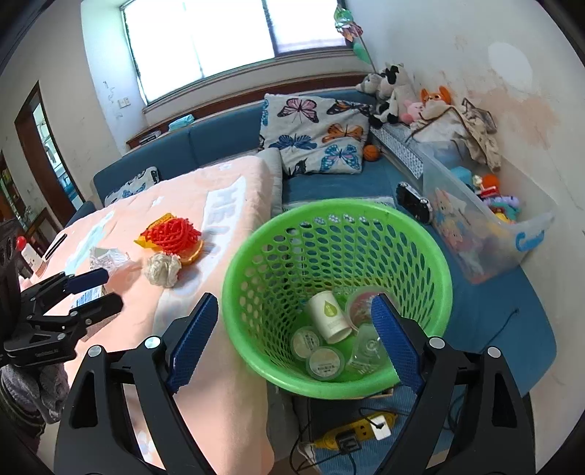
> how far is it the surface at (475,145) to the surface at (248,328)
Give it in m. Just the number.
0.834
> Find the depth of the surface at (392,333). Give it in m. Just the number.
0.087
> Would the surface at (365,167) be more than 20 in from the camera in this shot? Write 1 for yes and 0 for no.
1
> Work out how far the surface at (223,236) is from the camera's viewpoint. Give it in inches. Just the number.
14.0
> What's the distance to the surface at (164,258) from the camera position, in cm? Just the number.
27.2
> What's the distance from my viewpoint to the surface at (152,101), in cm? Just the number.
162.0
